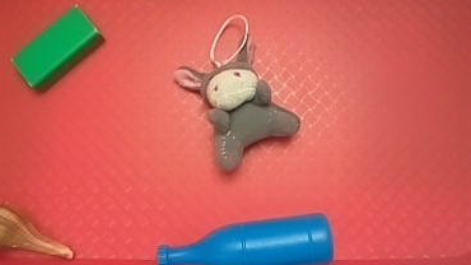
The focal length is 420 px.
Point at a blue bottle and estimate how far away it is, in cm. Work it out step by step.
Location: (248, 243)
Endpoints: (158, 260), (331, 238)
Size in pixels = √((331 − 158)² + (260 − 238)²) = 174 px
Actual size ≈ 11.3 cm
Depth = focal length × actual size ÷ size in pixels = 420 × 11.3 ÷ 174 = 27.3 cm
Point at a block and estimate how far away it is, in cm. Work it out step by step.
Location: (57, 46)
Endpoints: (22, 78), (90, 21)
Size in pixels = √((90 − 22)² + (78 − 21)²) = 89 px
Actual size ≈ 6.4 cm
Depth = focal length × actual size ÷ size in pixels = 420 × 6.4 ÷ 89 = 30.2 cm
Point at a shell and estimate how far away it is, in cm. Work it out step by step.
Location: (5, 227)
Endpoints: (10, 248), (13, 211)
Size in pixels = √((13 − 10)² + (248 − 211)²) = 37 px
Actual size ≈ 2.5 cm
Depth = focal length × actual size ÷ size in pixels = 420 × 2.5 ÷ 37 = 28.4 cm
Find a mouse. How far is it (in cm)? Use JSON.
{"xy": [239, 108], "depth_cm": 26.8}
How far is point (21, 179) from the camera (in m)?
0.299
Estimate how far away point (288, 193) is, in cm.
29.2
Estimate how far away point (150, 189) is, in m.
0.295
